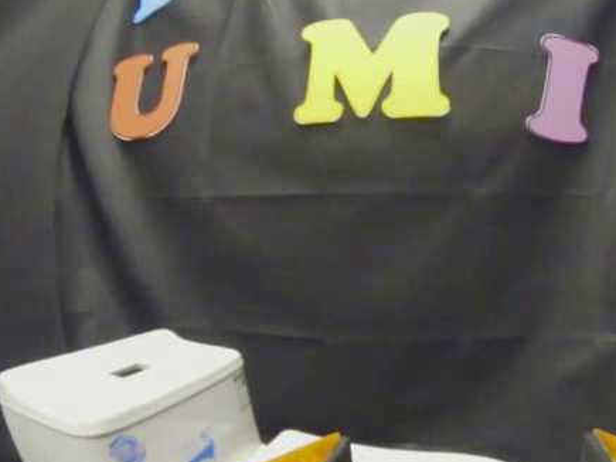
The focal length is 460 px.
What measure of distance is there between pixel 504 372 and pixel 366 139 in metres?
0.754

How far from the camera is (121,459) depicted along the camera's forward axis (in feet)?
1.368

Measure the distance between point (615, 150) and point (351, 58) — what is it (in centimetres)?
71.2

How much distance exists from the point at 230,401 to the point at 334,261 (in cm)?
57.4

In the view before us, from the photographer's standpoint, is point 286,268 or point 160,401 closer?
point 160,401

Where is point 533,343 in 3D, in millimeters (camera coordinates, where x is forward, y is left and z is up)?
(989, -540, -321)

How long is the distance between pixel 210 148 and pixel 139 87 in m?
0.407

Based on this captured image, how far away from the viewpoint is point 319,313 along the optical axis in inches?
46.23

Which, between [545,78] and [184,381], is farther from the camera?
[545,78]

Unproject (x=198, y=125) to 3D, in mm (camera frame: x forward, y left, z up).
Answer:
(1290, 341, 347)

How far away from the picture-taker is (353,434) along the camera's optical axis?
115.2 centimetres

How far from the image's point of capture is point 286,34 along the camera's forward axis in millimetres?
1180

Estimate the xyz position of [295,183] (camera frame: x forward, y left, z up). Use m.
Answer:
(1.177, 0.037, 0.138)

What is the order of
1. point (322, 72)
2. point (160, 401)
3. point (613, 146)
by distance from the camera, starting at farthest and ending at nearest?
point (322, 72)
point (613, 146)
point (160, 401)

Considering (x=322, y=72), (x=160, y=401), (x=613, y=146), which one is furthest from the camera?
(x=322, y=72)

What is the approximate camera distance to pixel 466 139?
3.337 feet

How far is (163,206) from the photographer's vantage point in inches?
52.36

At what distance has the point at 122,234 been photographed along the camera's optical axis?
135.3cm

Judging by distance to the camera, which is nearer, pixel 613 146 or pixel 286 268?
pixel 613 146

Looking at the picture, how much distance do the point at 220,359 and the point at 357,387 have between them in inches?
22.53

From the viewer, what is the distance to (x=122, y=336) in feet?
4.584

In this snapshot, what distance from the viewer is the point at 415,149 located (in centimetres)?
105.8

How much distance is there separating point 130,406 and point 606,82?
1.201m
